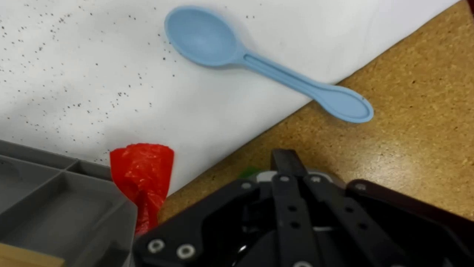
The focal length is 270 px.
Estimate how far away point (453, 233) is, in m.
0.09
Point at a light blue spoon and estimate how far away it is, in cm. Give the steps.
Location: (204, 39)
Opposite edges: (166, 16), (355, 122)
Size in the image = √((355 − 166)² + (122 − 16)²) = 217 px
Actual size ≈ 13.8 cm
Depth = focal length × actual size ÷ size in the image = 270 × 13.8 ÷ 217 = 17.2 cm
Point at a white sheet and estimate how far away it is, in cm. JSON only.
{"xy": [207, 107], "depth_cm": 19.1}
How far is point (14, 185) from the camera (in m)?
0.18
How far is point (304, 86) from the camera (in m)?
0.18
